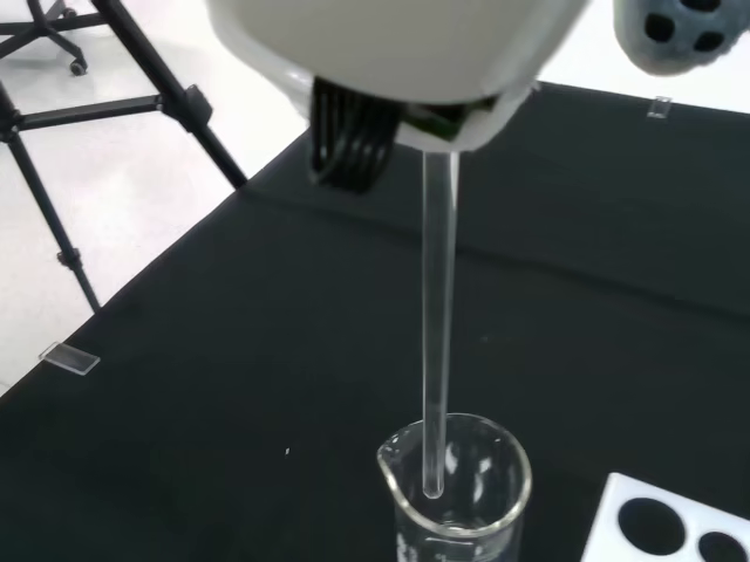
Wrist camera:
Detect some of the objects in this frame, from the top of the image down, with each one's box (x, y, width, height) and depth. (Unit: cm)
- black tripod: [0, 0, 247, 311], 68.5 cm
- black office chair: [0, 0, 105, 76], 266.2 cm
- glass beaker: [377, 413, 155, 149], 39.3 cm
- white rack with holes: [582, 473, 168, 89], 33.0 cm

